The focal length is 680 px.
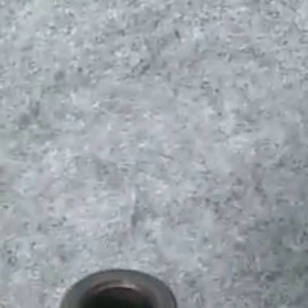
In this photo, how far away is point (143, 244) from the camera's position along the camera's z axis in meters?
0.250

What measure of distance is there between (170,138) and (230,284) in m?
0.065

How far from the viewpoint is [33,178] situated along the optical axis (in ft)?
0.907

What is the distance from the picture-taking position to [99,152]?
27.5 centimetres

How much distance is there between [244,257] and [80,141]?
85 mm

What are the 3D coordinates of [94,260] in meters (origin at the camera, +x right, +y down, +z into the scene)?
(-0.022, 0.039, 0.252)

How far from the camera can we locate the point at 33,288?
25.2cm

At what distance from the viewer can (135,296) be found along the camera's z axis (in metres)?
0.122

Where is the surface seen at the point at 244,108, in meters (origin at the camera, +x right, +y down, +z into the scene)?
(0.035, -0.018, 0.269)

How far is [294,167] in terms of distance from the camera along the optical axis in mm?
251

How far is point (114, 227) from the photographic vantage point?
0.842 feet

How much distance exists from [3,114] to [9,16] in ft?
0.179

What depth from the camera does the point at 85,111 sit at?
0.941 ft

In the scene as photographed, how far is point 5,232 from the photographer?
0.875 feet

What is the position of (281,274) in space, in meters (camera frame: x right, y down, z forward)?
(0.044, 0.041, 0.233)

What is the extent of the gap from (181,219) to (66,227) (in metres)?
0.045
